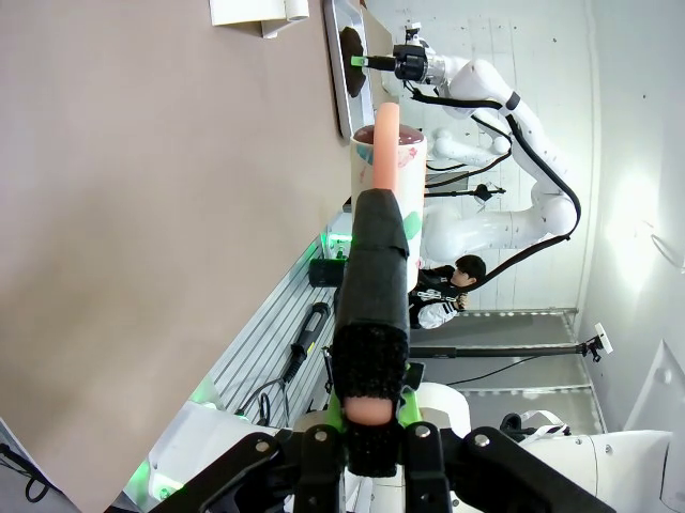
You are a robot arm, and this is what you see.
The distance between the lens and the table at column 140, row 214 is 276 millimeters.
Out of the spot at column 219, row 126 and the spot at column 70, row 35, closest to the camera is the spot at column 70, row 35.
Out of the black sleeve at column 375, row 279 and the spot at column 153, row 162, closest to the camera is the black sleeve at column 375, row 279.
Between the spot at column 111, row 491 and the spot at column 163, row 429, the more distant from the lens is the spot at column 163, row 429.
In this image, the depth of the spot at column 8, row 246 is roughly 163 millimeters.
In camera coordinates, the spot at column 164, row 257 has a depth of 304 millimeters.
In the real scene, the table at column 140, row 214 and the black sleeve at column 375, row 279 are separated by 245 millimeters, point to point.
